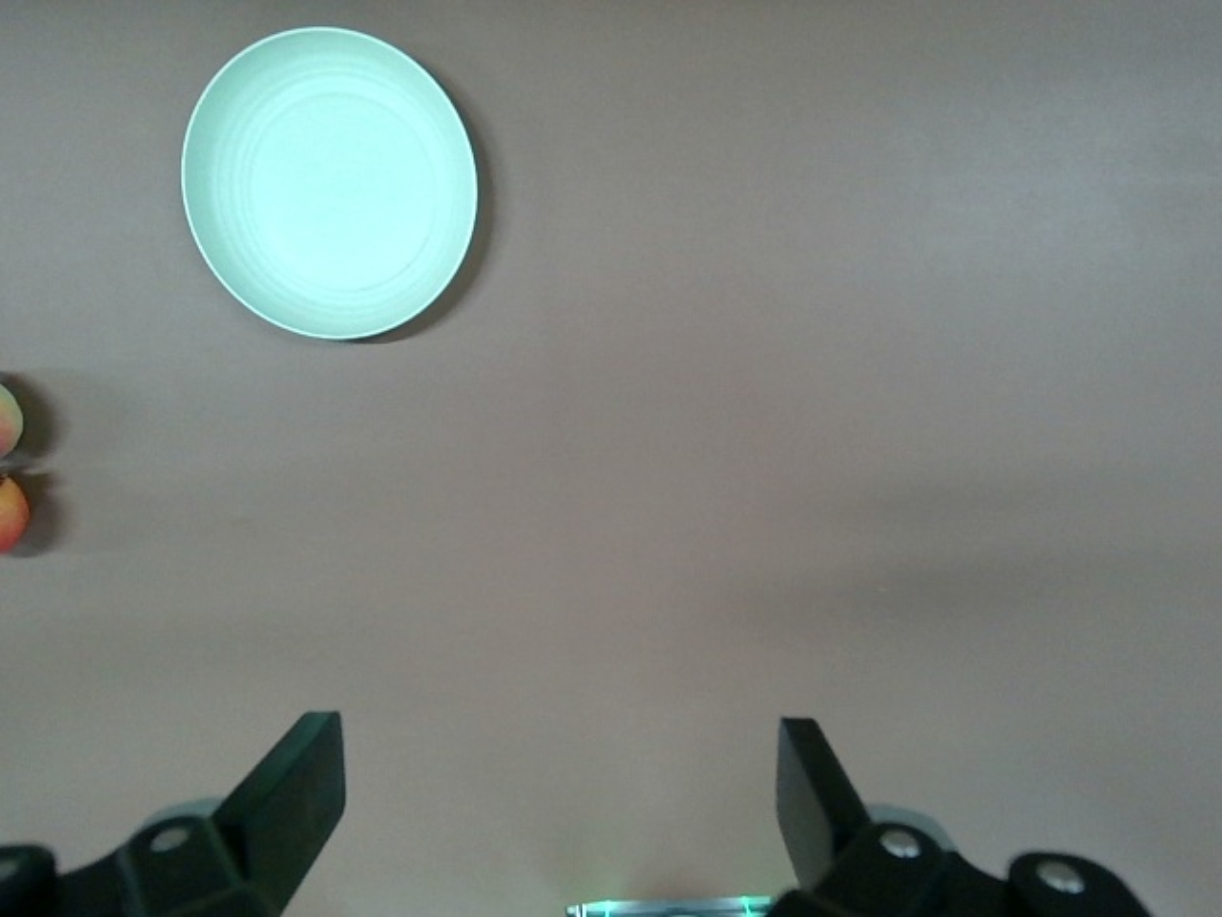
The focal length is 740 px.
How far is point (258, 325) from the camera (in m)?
0.604
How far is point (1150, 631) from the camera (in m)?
0.636
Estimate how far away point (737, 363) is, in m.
0.602
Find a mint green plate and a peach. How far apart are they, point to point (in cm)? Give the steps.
Mint green plate: pixel (329, 161), depth: about 57.5 cm
Peach: pixel (14, 511), depth: about 59.7 cm
Offset in the image plane: about 38.3 cm
Depth offset = 59.7 - 57.5 = 2.2 cm
Straight-line distance = sqrt(offset in the image plane^2 + depth offset^2) = sqrt(38.3^2 + 2.2^2) = 38.4 cm
